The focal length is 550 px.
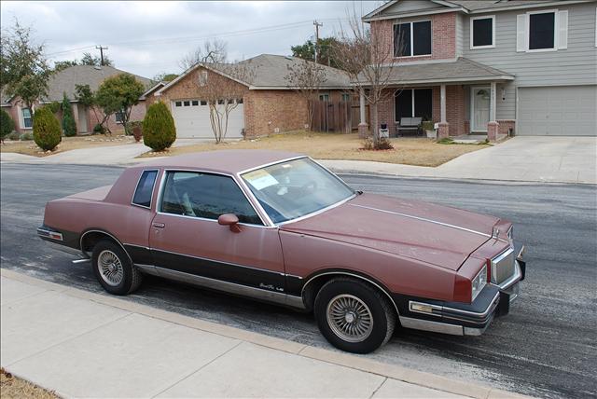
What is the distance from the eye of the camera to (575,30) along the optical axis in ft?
77.8

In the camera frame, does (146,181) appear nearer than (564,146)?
Yes

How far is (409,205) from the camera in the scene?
5.61 m

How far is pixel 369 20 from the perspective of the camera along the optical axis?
26.1 meters

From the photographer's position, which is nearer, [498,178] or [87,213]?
[87,213]

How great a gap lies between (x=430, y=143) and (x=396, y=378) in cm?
2112

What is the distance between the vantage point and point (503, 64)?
2555cm

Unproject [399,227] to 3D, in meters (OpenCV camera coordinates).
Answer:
(0.88, 0.24, 4.78)

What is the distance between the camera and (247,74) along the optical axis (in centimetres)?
3145

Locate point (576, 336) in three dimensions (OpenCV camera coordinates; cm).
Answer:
(238, 117, 472)

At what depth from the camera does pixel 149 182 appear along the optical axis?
5867mm

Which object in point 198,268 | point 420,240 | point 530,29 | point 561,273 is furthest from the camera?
point 530,29

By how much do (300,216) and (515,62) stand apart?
23.4 meters

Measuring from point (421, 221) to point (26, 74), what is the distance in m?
34.6

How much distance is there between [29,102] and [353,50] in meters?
21.2

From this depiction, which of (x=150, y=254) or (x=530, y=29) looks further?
(x=530, y=29)

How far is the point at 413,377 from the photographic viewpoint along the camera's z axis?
13.0 ft

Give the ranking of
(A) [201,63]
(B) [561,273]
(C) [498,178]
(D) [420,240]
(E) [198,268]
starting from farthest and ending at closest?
(A) [201,63], (C) [498,178], (B) [561,273], (E) [198,268], (D) [420,240]

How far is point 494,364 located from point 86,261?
16.7 ft

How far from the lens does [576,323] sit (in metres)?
4.97

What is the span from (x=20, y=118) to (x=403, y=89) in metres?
31.3

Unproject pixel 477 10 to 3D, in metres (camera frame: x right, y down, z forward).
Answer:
(8.25, -8.73, 25.47)

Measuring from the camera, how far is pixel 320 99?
116 ft
